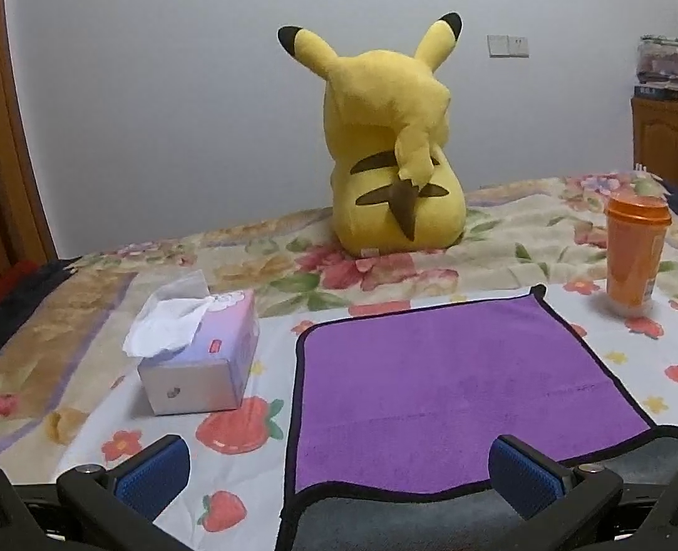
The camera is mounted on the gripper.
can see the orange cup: Y
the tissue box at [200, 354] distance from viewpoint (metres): 0.396
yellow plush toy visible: Y
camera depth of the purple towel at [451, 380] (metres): 0.402
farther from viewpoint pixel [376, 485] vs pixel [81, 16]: pixel [81, 16]
